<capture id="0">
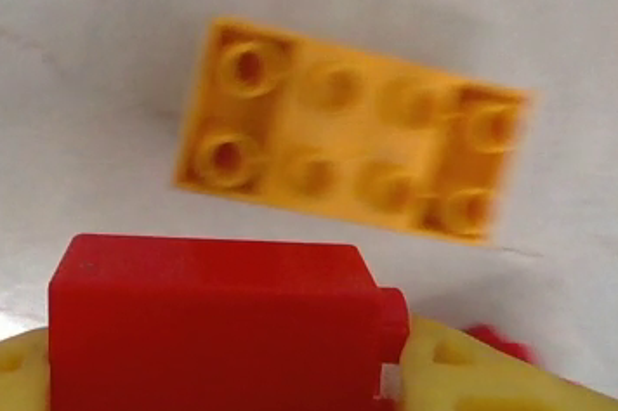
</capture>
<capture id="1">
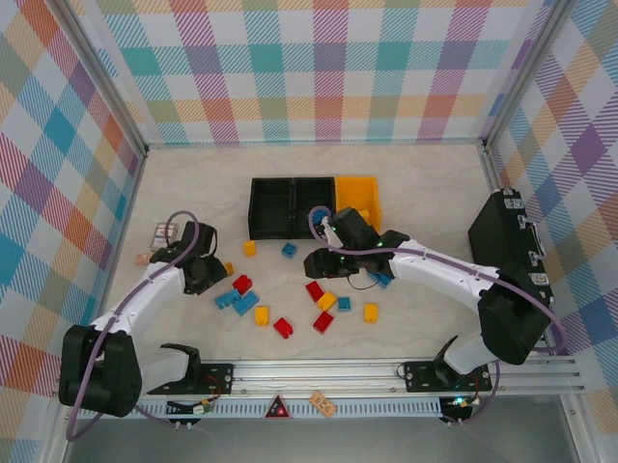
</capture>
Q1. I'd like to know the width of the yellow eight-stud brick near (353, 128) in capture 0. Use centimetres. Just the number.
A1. 3.1

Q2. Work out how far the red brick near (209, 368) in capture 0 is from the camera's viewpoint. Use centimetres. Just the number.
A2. 7.2

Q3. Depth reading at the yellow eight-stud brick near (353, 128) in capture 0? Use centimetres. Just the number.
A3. 12.4

